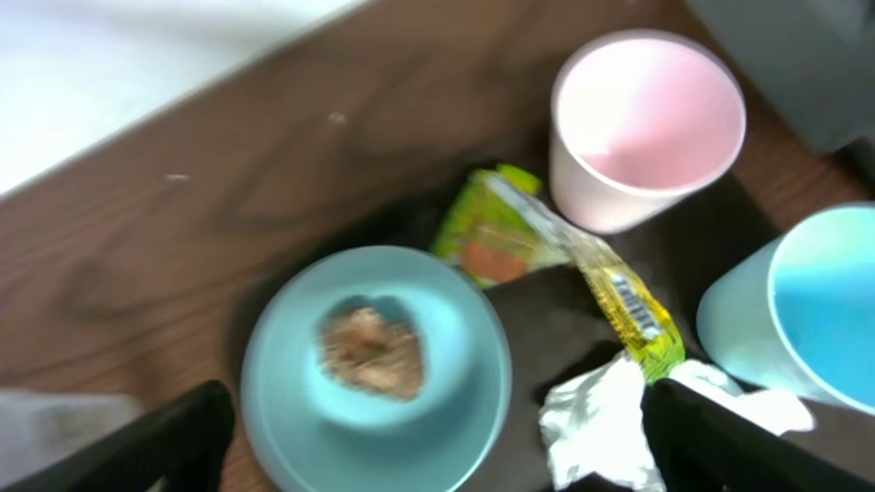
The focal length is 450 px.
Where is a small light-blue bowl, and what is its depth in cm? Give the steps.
Pixel: (342, 439)
Opposite edges: (244, 369), (510, 369)
Size in the image = 510 - 244 = 266 px
Real size ~ 12.3 cm
Depth = focal length * real size / size in the image = 450 * 12.3 / 266 = 20.8 cm
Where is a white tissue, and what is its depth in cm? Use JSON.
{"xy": [591, 412], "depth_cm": 21.3}
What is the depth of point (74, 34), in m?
0.244
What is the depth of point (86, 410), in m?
0.220
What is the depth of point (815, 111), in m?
0.250
